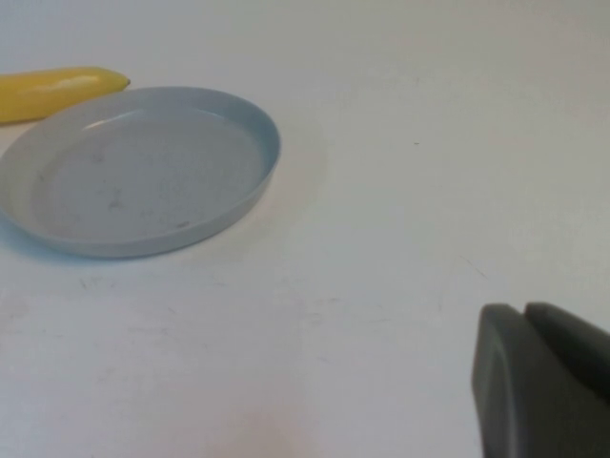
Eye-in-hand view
How far does the surface at (155,89) sit from the surface at (259,428)? 29.1 centimeters
How far does the surface at (225,275) sit from the surface at (215,129)? 14.7 centimeters
How far does the surface at (604,246) sit from the surface at (61,74)? 39.2 centimeters
